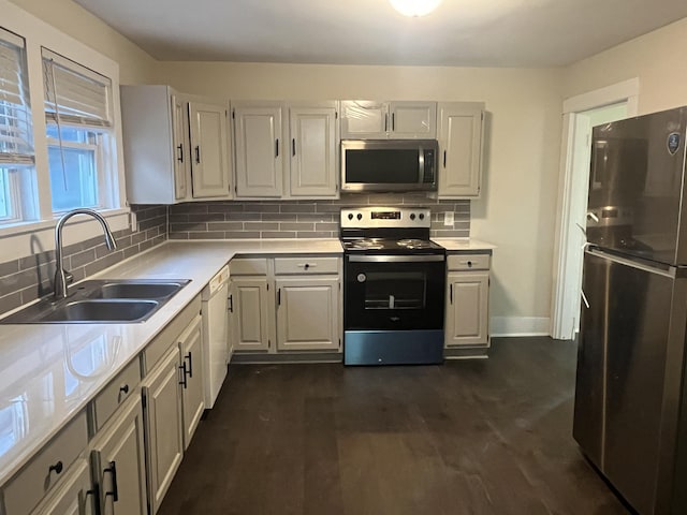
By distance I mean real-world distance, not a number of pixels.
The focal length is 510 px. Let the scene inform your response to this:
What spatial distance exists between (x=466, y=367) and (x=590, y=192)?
176 centimetres

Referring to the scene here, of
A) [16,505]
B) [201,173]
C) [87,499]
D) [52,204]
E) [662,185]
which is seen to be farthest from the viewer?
[201,173]

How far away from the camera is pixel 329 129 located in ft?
12.6

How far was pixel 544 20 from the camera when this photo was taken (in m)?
2.92

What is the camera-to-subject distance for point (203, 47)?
11.7 ft

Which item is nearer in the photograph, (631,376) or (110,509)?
(110,509)

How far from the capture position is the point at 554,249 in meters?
4.42

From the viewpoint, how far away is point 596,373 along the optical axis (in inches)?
95.1

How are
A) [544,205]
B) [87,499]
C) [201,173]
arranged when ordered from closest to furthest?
[87,499], [201,173], [544,205]

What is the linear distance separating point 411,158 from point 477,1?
139cm

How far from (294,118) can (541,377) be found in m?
2.58

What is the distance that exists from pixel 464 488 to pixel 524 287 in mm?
2493

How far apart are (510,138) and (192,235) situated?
9.00 ft

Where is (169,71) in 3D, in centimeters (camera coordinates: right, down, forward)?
(-136, -145, 401)

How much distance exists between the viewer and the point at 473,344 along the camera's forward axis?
3.93 metres

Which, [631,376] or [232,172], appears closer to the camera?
[631,376]

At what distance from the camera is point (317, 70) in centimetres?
405

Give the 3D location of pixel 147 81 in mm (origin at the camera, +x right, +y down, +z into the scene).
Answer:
(-1440, -1298, 3779)

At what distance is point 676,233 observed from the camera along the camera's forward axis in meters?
1.86

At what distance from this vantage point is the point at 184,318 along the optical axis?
2379 mm

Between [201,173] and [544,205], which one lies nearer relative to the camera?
[201,173]

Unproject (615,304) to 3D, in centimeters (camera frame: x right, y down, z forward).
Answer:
(119, 20, 226)

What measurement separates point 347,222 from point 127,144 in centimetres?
170
